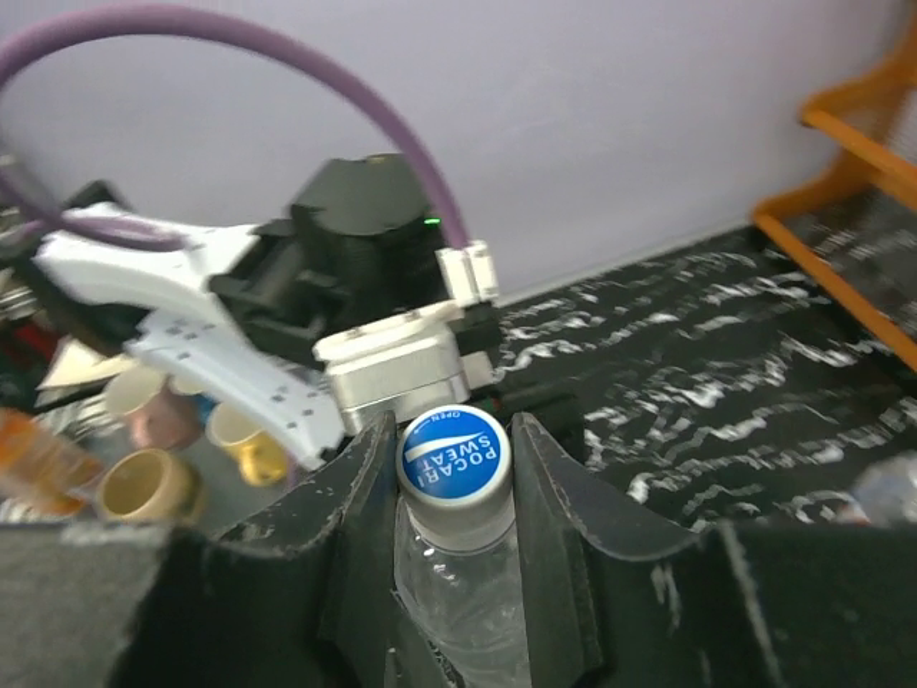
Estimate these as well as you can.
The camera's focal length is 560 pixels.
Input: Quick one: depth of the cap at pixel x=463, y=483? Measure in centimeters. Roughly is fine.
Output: About 13 cm.
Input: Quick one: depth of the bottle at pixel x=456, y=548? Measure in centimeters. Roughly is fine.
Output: About 15 cm.
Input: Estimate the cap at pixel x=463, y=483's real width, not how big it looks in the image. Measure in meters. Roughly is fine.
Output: It measures about 0.02 m.
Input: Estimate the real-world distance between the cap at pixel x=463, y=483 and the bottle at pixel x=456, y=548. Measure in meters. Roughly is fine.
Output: I'd say 0.03 m.
